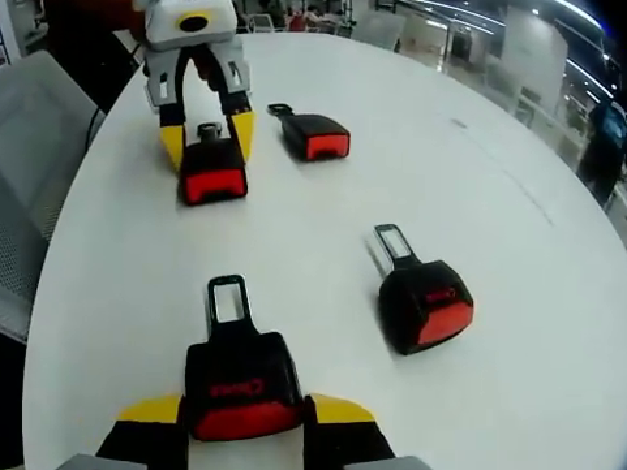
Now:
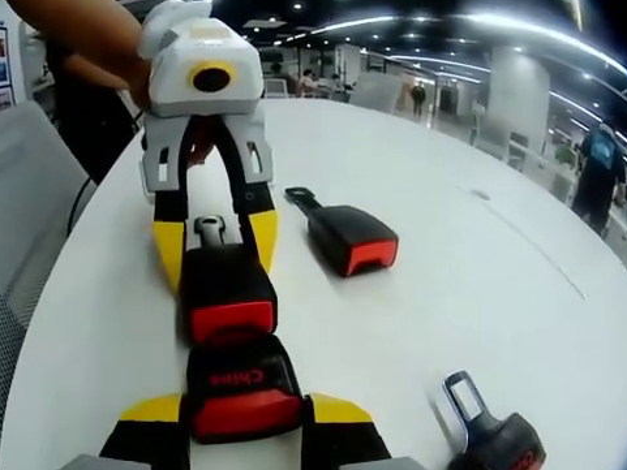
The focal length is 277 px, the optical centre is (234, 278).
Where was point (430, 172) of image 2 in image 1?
[414, 100]
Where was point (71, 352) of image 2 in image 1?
[94, 223]
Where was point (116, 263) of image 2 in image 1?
[128, 164]
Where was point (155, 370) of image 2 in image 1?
[158, 222]
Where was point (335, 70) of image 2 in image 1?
[341, 7]
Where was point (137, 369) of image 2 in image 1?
[145, 223]
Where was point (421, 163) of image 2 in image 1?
[408, 93]
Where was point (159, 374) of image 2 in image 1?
[161, 224]
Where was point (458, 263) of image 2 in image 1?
[415, 165]
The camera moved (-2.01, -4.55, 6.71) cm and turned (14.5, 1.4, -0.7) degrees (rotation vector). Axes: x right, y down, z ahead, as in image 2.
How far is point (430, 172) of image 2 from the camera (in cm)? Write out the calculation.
Match in image 1: (414, 100)
Lens distortion: too large to triangulate
Estimated depth ≈ 41.9 cm
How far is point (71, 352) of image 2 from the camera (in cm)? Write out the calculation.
Match in image 1: (94, 223)
Lens distortion: too large to triangulate
Estimated depth ≈ 16.4 cm
